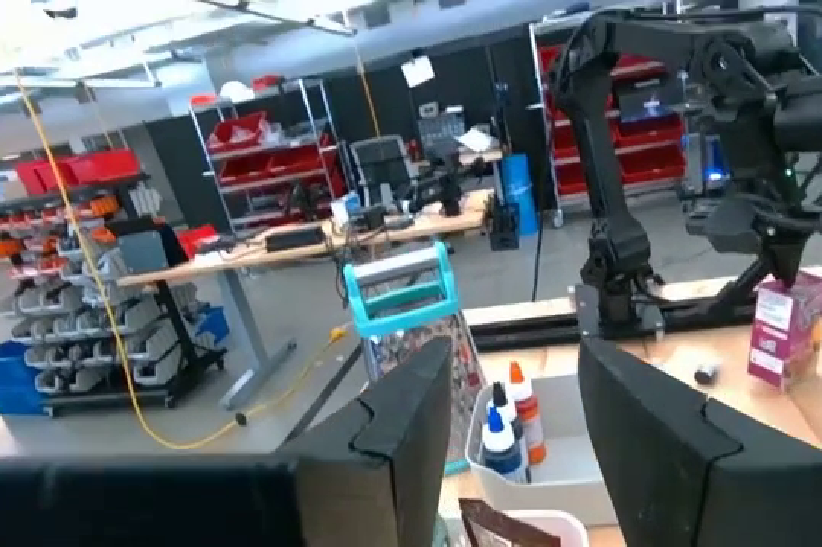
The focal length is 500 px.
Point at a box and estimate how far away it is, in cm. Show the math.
Location: (790, 310)
Edge pixels: (774, 386), (799, 272)
Size in pixels = √((799 − 774)² + (386 − 272)²) = 117 px
Actual size ≈ 13.7 cm
Depth = focal length × actual size / size in pixels = 500 × 13.7 / 117 = 58.5 cm
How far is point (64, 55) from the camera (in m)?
4.311
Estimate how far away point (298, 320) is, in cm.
373.4
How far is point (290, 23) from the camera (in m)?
4.423
